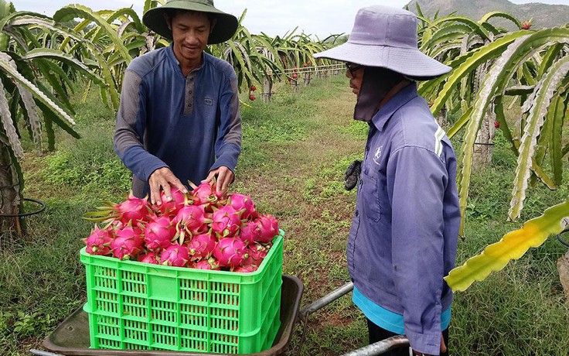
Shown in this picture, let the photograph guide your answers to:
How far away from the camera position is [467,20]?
14.3ft

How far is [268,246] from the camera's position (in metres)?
1.51

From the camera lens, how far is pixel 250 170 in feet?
19.0

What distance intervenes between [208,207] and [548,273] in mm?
2583

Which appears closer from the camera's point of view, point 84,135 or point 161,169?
point 161,169

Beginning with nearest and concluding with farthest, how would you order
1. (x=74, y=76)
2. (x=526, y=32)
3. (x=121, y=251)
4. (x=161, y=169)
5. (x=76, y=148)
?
(x=121, y=251) → (x=161, y=169) → (x=526, y=32) → (x=76, y=148) → (x=74, y=76)

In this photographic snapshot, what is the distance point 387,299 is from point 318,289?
64.3 inches

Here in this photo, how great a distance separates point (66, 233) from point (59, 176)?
181cm

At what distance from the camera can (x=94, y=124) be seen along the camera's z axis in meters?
7.42

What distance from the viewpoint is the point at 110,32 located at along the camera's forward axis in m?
3.24

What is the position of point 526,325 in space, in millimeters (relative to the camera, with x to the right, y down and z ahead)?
(1332, 809, 2508)

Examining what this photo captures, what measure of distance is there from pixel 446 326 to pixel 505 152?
5.10 metres

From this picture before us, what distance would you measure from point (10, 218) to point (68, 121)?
4.70ft

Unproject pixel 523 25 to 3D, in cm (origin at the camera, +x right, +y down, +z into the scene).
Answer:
(292, -185, 556)

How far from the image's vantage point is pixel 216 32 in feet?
8.02

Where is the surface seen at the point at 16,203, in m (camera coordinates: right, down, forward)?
(-1.99, 0.19, 3.38)

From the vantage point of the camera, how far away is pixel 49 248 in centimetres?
333

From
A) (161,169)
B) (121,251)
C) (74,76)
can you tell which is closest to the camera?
(121,251)

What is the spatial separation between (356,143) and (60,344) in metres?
6.27

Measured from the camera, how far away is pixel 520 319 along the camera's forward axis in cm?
255

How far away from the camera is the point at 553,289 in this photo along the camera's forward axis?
113 inches

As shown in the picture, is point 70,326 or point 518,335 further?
point 518,335
